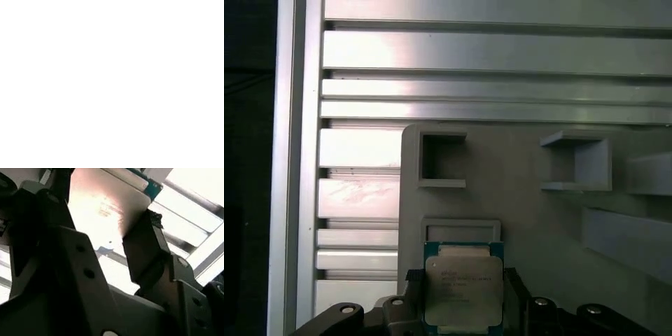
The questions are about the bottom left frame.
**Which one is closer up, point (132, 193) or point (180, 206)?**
point (132, 193)

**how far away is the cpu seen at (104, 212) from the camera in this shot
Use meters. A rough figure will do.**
0.15

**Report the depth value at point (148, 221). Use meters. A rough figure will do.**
0.14

